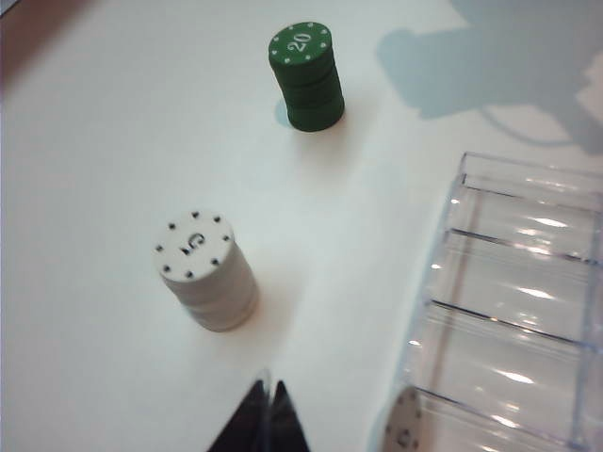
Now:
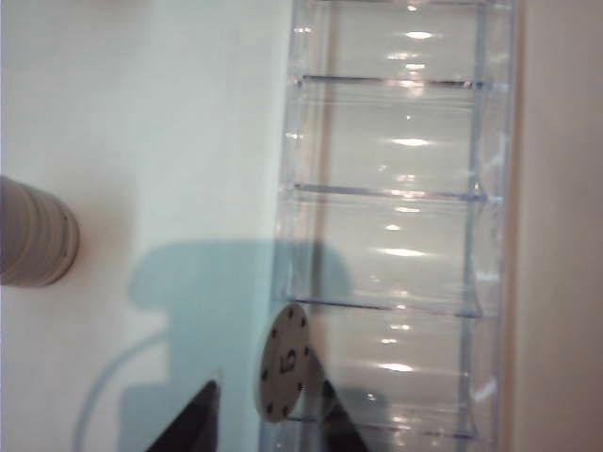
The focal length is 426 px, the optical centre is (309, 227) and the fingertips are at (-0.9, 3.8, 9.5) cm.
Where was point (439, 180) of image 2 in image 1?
[555, 326]
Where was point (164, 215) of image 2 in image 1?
[324, 300]
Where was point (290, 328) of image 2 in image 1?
[407, 412]
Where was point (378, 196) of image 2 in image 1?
[500, 326]
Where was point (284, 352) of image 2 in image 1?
[402, 426]
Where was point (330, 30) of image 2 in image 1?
[474, 207]
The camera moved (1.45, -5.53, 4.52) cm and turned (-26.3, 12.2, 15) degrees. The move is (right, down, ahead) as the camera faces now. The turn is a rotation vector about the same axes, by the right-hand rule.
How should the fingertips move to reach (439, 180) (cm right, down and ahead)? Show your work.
Same point in image 1: (555, 326)
Lens distortion: small
With the camera's turn undone = (555, 326) rotated by (26.3, -12.2, -15) degrees = (442, 76)
Disparity in y = 76 − 180 = -104 px
Pixels from centre = 76 − 227 = -151 px
Depth = (focal length × move down − pixels from centre × move ahead) / disparity = (426 × (-5.53) − (-151) × 4.52) / (-104) = (-2355.78 − (-682.52)) / (-104) = -1673.26 / (-104) = 16.1 cm
Right of the camera = (x − centre x) × depth / focal length = (439 − 309) × 16.1 / 426 = 4.9 cm
Down from the camera = (y − centre y) × depth / focal length = (180 − 227) × 16.1 / 426 = -1.8 cm
Offset = (right, down, depth) − fingertips = (4.9, -1.8, 16.1) − (-0.9, 3.8, 9.5) = (5.8, -5.6, 6.6) cm
Would the fingertips close on that exact spot? no
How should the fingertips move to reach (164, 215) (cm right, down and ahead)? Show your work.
Same point in image 1: (324, 300)
Lens distortion: small
With the camera's turn undone = (324, 300) rotated by (26.3, -12.2, -15) degrees = (224, 107)
Disparity in y = 107 − 215 = -108 px
Pixels from centre = 107 − 227 = -120 px
Depth = (focal length × move down − pixels from centre × move ahead) / disparity = (426 × (-5.53) − (-120) × 4.52) / (-108) = (-2355.78 − (-542.4)) / (-108) = -1813.38 / (-108) = 16.8 cm
Right of the camera = (x − centre x) × depth / focal length = (164 − 309) × 16.8 / 426 = -5.7 cm
Down from the camera = (y − centre y) × depth / focal length = (215 − 227) × 16.8 / 426 = -0.5 cm
Offset = (right, down, depth) − fingertips = (-5.7, -0.5, 16.8) − (-0.9, 3.8, 9.5) = (-4.8, -4.3, 7.3) cm
Would the fingertips close on that exact spot? no
